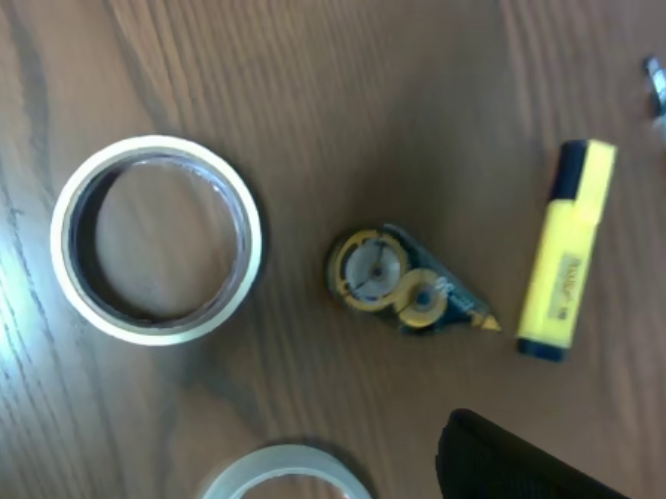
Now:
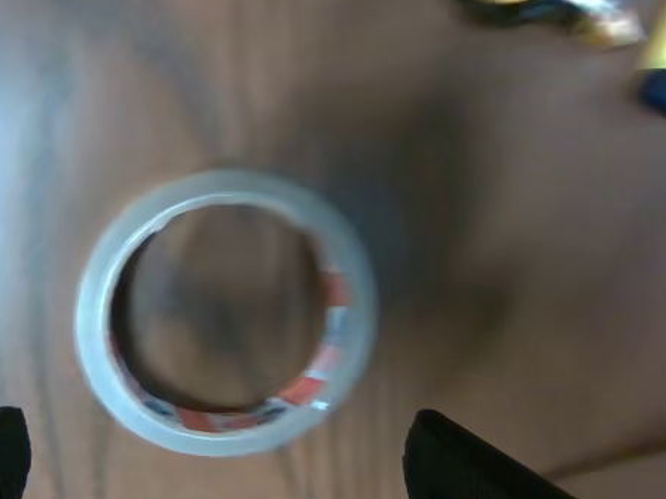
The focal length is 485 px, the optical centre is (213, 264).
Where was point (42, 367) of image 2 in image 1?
out of view
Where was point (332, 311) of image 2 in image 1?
out of view
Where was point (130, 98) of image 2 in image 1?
[206, 420]
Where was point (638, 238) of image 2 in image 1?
[547, 433]
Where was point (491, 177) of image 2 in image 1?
[435, 417]
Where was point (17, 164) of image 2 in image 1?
[145, 470]
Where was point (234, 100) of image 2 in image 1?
[267, 407]
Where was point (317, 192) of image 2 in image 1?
[326, 450]
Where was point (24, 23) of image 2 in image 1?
[143, 392]
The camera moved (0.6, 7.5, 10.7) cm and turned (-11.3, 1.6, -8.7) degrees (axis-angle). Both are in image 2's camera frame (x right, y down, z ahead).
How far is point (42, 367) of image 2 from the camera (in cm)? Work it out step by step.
Match in image 1: out of view, so can't triangulate
Depth ~ 15.7 cm
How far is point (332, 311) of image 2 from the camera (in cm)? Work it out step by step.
Match in image 1: out of view, so can't triangulate
Depth ~ 16.7 cm
